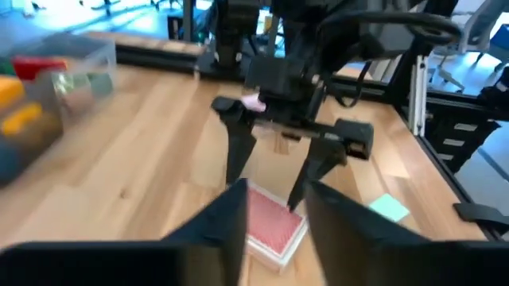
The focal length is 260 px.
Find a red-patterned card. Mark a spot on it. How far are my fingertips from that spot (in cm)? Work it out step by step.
Where the fingertips would meet: pixel (280, 190), depth ~ 11.0 cm
Red-patterned card: pixel (278, 226), depth ~ 25.5 cm
Ahead = object depth - fingertip depth = 25.5 - 11.0 = 14.5 cm
Right of the fingertips ~ 1.2 cm
Down from the fingertips ~ 6.1 cm
Total distance = sqrt(ahead**2 + right**2 + down**2) = sqrt(14.5**2 + 1.2**2 + 6.1**2) = 15.8 cm
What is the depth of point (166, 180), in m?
0.305
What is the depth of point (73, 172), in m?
0.298
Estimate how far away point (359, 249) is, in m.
0.063
